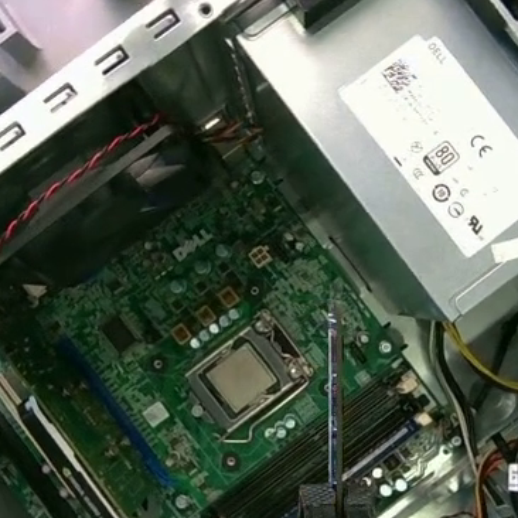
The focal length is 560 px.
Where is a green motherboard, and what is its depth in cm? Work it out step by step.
Position in the image: (179, 367)
Edge pixels: (2, 469), (316, 240)
Apparent size = sqrt((316 - 2)**2 + (469 - 240)**2) = 389 px
True size ~ 24.0 cm
Distance from the camera = focal length * true size / apparent size = 560 * 24.0 / 389 = 34.6 cm
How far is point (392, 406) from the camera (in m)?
0.342
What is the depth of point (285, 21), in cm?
21.0
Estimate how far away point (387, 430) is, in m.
0.339
